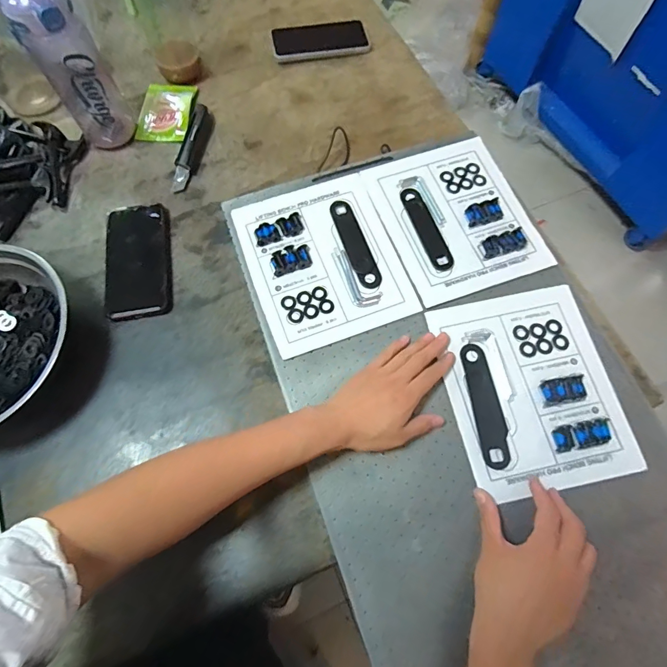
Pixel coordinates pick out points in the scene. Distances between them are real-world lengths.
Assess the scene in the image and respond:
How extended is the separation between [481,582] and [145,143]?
2.340ft

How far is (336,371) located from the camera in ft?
1.605

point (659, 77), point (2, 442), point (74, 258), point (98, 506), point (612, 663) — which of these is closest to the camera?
point (98, 506)

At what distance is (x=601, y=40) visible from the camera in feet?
3.985

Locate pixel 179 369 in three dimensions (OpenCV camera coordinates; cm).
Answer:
(-18.5, 4.3, 49.2)

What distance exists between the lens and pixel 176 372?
49.0 centimetres

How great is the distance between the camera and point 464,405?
476 mm

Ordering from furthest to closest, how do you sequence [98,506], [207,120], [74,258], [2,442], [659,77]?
[659,77] → [207,120] → [74,258] → [2,442] → [98,506]

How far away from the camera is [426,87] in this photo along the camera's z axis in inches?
26.00

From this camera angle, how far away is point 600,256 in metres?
1.457

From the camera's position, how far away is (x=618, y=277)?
1.413m

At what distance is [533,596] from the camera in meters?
0.367

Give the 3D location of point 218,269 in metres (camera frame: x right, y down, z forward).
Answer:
(-0.154, -0.085, 0.541)

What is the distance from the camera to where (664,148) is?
1.200 metres

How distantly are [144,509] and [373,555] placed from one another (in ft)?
0.769

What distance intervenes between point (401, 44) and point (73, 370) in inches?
28.26

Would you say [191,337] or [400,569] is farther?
[191,337]

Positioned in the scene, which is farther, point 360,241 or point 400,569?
point 360,241

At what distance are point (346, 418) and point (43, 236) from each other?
0.487 meters

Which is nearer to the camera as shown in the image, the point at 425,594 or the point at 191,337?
the point at 425,594

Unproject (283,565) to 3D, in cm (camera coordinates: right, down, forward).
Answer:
(-5.2, 23.7, 42.6)

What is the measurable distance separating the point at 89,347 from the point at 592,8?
63.01 inches

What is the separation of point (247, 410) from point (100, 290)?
254 mm
